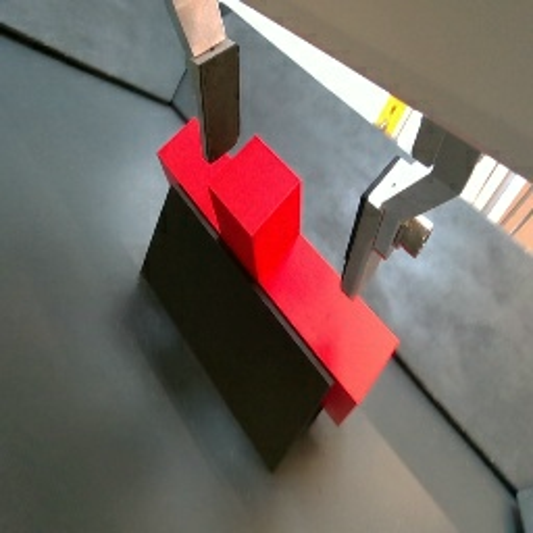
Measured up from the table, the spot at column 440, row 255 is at 3.5 in.
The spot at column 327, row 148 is 3.5 in above the table.
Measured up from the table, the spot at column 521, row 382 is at 2.3 in.
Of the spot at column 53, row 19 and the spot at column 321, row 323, the spot at column 53, row 19 is lower.
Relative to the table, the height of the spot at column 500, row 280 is 4.2 in.
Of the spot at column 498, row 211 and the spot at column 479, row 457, the spot at column 498, row 211 is higher.
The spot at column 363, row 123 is 5.3 in above the table.
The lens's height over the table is 4.5 in.
